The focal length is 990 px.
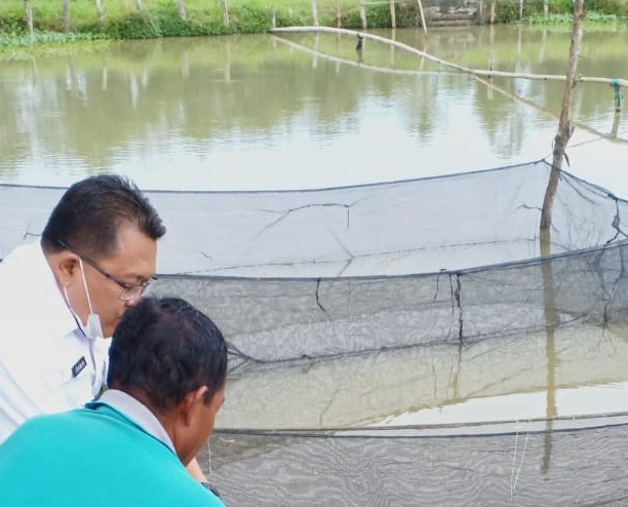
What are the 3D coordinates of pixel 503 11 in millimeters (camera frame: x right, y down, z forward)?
(2895, -3673, 15273)

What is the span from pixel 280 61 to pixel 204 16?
270 centimetres

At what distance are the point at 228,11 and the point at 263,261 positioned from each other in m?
10.0

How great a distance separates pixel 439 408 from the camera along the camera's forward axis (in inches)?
147

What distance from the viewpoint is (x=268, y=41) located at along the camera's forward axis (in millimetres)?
13530

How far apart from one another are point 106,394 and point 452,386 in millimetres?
2780

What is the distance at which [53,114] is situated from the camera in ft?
29.2

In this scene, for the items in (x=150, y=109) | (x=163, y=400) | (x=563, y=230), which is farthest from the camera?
(x=150, y=109)

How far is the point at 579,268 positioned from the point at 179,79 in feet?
23.8

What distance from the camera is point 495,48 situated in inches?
510

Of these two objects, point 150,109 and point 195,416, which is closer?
point 195,416

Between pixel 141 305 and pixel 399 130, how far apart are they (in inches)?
276

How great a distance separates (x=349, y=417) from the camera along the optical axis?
3638mm

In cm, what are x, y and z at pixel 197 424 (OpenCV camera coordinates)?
(-15, 22, 126)

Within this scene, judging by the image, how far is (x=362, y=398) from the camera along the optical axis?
148 inches

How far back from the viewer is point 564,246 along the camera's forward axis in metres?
5.10

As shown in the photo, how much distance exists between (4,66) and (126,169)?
17.2 feet

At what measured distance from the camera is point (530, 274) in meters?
3.97

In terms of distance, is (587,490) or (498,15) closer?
(587,490)

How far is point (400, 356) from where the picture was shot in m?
3.98

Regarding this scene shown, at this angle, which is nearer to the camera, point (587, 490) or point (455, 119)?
point (587, 490)

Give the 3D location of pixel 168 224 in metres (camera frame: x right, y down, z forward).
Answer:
(-0.67, -0.13, 4.66)

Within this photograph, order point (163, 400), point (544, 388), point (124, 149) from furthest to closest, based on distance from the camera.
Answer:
point (124, 149) > point (544, 388) > point (163, 400)
